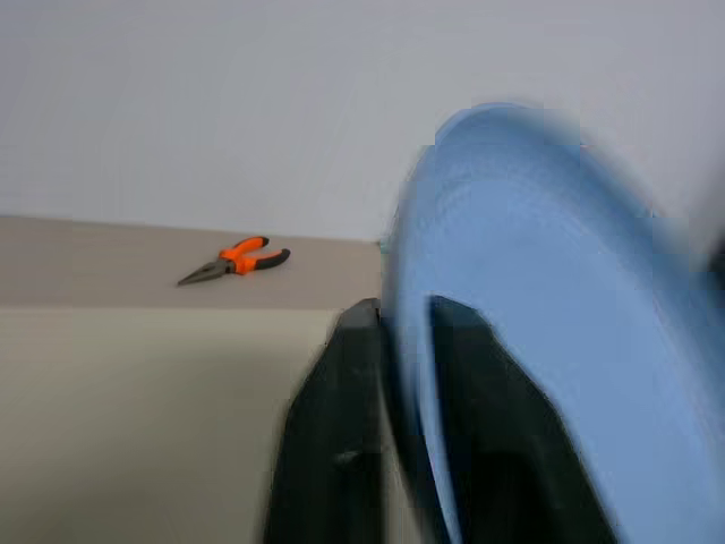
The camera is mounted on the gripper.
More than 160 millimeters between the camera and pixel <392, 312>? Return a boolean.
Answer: False
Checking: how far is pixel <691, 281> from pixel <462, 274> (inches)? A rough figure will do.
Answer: 5 inches.
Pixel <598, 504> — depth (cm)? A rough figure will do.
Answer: 6 centimeters.
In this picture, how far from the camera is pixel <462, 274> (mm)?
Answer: 137 millimeters.
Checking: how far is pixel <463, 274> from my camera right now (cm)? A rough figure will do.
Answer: 14 centimeters.
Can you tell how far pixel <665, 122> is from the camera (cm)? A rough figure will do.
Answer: 85 centimeters.
